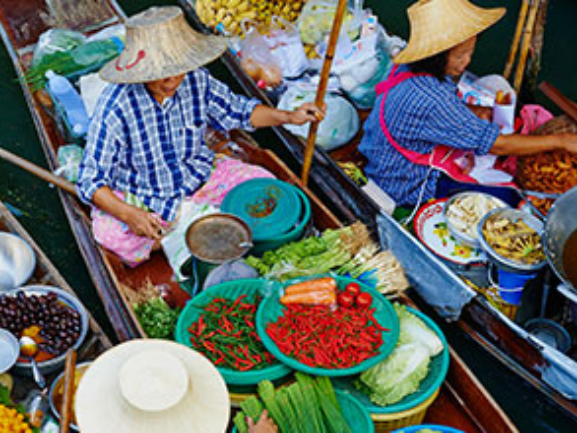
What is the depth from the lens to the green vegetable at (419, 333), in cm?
392.4
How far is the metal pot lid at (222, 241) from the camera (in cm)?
433.6
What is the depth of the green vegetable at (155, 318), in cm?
423.0
